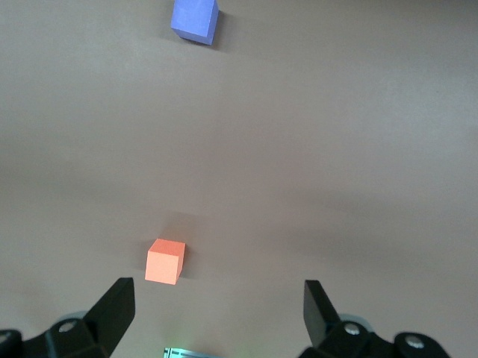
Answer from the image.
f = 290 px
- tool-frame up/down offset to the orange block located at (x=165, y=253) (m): down: 0.13
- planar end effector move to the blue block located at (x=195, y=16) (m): left: 0.06, up: 0.28
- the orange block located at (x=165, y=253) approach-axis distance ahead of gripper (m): 0.38
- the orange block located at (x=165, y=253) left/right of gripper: left
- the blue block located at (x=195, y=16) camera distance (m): 0.45
